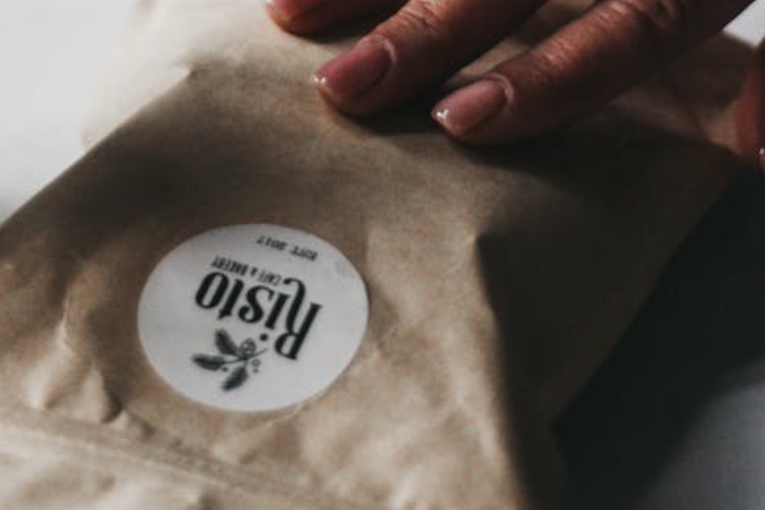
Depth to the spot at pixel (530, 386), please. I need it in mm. I'd say 485 mm.
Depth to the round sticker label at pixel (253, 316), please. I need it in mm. I'd say 489 mm.
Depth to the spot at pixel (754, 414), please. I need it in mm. I'd say 507 mm.
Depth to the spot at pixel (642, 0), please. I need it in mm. I'd say 539 mm.
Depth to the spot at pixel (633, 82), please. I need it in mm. I'd say 536 mm.
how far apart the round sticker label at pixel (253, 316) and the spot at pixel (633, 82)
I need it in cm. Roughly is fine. I get 9 cm.
